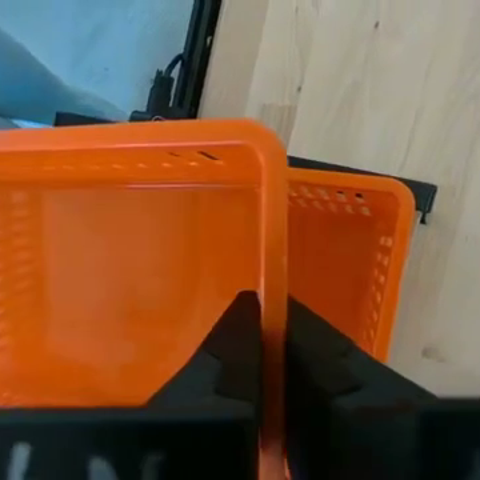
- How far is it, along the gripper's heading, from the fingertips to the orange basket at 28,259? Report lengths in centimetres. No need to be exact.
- 10 centimetres
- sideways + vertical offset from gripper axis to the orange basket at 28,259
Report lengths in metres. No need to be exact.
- 0.11 metres to the left, then 0.03 metres down
